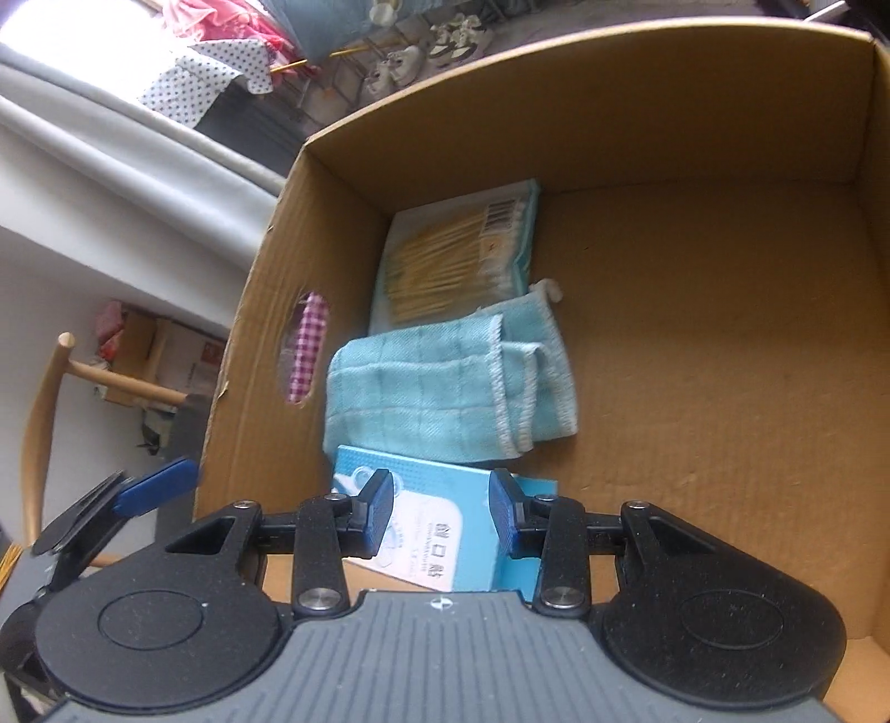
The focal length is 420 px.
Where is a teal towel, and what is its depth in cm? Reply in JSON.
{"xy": [477, 387], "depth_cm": 21.0}
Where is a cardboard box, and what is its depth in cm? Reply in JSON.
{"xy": [712, 234], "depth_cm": 18.6}
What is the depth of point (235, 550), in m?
0.066
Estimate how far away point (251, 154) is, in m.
1.061
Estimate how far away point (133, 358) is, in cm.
100.5
